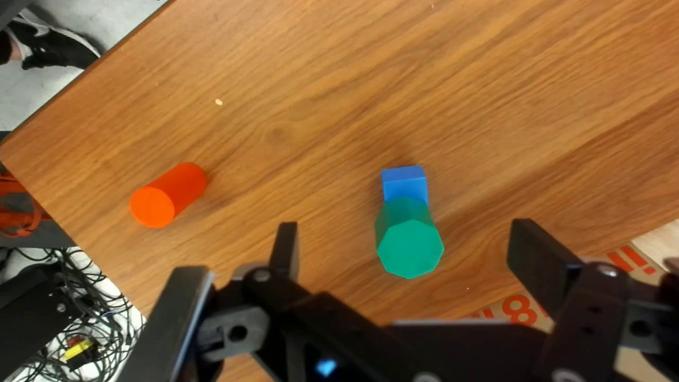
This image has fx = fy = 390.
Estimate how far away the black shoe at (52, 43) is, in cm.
96.1
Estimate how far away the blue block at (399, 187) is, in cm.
26.3
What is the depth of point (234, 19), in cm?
27.7
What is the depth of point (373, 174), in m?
0.306
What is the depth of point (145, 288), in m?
0.361
